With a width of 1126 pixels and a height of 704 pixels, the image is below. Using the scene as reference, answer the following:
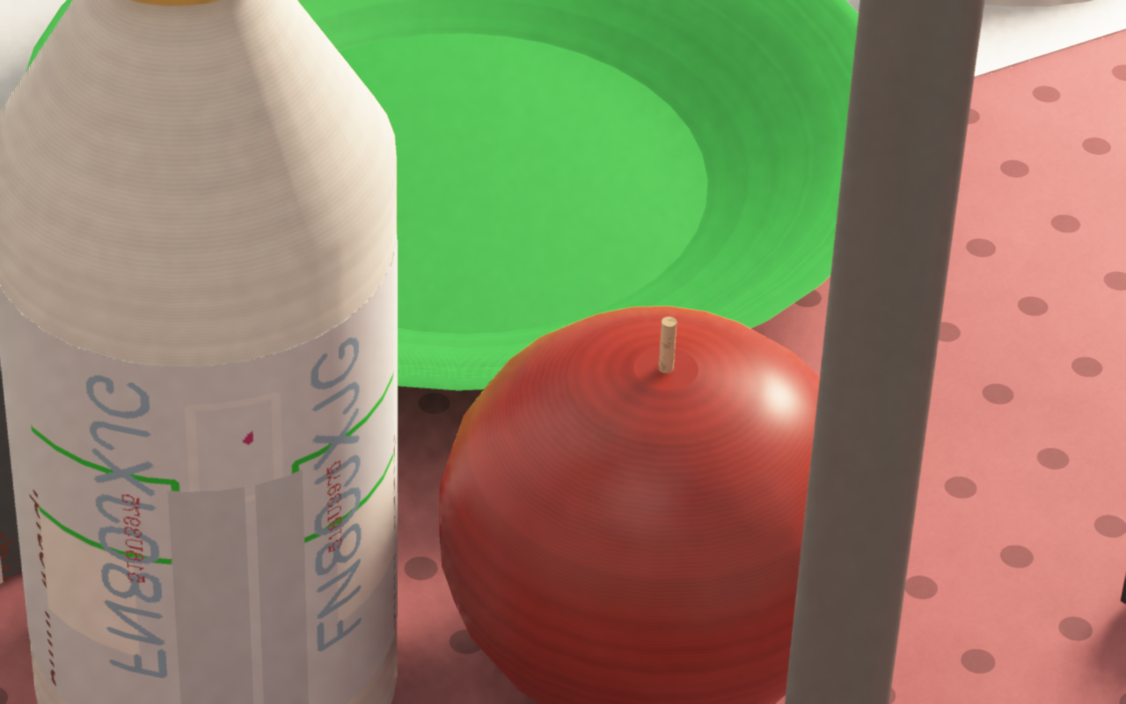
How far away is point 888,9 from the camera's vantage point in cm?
35.7

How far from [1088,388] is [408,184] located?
14.8 centimetres

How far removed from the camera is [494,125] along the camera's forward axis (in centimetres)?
71.7

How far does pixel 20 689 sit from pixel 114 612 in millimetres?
55

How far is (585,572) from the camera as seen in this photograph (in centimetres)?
54.6

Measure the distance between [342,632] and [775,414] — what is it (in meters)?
0.08

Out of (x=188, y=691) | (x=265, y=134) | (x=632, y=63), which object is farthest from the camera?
(x=632, y=63)

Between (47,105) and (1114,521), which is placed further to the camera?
(1114,521)

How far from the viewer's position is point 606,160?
0.71 meters

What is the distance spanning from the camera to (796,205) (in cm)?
68.3

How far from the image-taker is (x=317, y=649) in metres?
0.56

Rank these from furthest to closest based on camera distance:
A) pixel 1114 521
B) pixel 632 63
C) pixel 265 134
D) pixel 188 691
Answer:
1. pixel 632 63
2. pixel 1114 521
3. pixel 188 691
4. pixel 265 134

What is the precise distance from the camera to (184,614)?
54.3 cm

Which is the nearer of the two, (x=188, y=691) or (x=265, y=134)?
(x=265, y=134)

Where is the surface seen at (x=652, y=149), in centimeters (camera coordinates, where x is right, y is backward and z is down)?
(1.9, -71.2, -4.3)

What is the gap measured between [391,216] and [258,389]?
35 millimetres

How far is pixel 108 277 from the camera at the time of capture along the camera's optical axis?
1.638 feet

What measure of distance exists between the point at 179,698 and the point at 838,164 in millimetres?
203

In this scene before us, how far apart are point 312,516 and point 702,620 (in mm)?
66

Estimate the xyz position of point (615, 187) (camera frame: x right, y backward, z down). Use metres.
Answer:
(0.011, -0.702, -0.034)

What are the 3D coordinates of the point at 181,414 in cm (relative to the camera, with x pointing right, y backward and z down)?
(-5.9, -51.5, 1.0)

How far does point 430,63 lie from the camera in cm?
73.3
